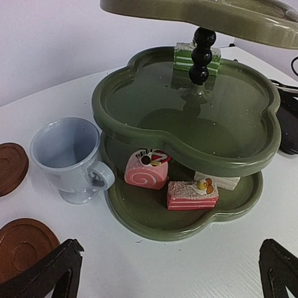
| sideways alignment to the black beaded post at (x=201, y=56) (metres) | right by 0.032 |
| sideways alignment to the red-sided square slice at (x=192, y=193) (metres) | right by 0.026 |
| sideways alignment to the olive-green three-tier scalloped stand at (x=184, y=118) (metres) | right by 0.014 |
